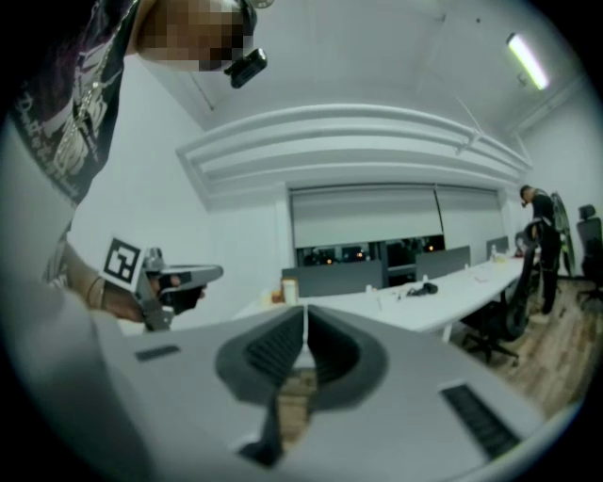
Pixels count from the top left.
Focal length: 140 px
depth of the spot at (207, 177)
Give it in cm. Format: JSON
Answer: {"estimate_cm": 131.7}
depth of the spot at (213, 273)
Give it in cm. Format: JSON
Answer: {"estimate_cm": 22.0}
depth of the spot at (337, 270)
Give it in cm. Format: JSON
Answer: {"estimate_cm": 107.2}
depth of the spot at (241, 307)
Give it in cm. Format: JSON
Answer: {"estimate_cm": 120.4}
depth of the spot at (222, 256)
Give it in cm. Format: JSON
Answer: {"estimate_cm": 126.8}
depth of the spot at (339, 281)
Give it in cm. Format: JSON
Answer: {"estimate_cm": 106.6}
